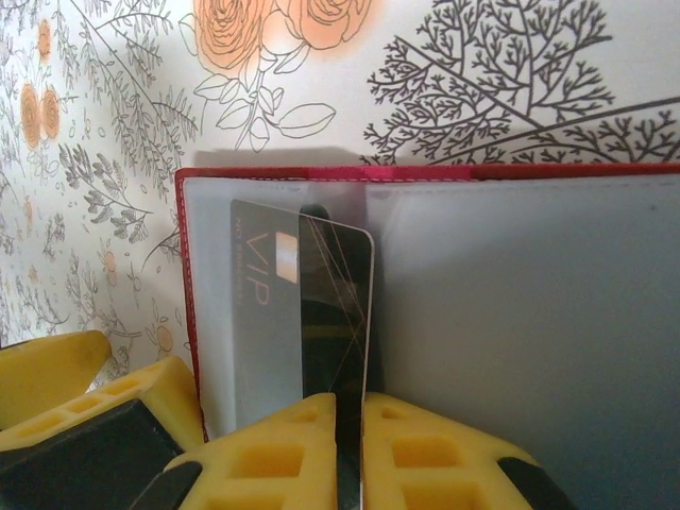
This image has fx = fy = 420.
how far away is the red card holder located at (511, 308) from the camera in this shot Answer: approx. 7.5 centimeters
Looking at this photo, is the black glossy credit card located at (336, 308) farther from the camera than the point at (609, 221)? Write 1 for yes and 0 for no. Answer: 1
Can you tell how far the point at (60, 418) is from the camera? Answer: approx. 11.3 centimeters
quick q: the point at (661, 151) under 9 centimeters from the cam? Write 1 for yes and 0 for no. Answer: 1
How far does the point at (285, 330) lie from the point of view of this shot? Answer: approx. 10.9 centimeters
